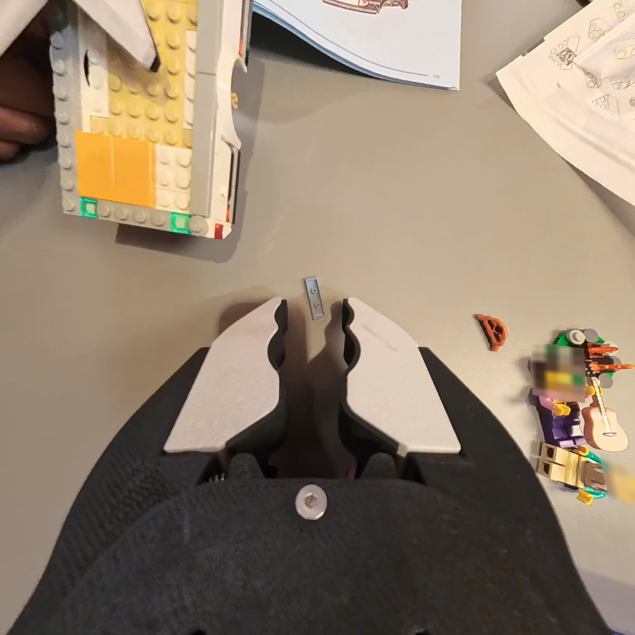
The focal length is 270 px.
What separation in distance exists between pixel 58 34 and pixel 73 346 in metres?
0.131

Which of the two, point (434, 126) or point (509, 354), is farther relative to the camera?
point (434, 126)

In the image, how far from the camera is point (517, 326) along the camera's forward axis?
151mm

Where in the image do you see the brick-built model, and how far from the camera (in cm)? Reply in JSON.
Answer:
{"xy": [137, 120], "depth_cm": 10.2}

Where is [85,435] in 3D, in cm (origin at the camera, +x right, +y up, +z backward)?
(-11.5, -5.9, -13.3)

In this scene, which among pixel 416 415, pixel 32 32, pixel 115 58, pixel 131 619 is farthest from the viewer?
pixel 32 32

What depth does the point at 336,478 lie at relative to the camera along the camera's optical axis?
0.436 feet

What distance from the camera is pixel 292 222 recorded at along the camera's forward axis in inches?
6.26

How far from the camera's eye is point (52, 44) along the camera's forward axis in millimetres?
97

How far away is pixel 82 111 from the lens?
102mm

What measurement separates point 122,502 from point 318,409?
9.5 centimetres

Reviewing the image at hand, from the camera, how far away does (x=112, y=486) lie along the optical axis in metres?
0.056

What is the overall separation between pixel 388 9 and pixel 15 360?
1.045 feet

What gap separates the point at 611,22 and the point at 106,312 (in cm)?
36.7

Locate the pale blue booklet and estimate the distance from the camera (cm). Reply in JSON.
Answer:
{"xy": [378, 41], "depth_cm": 18.0}

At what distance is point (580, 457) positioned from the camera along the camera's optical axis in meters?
0.131

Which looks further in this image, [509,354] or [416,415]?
[509,354]

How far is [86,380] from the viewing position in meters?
0.138

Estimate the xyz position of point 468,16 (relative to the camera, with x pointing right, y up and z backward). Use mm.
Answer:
(110, 219, -194)

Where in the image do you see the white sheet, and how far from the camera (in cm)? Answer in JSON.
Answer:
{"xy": [584, 103], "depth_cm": 17.1}
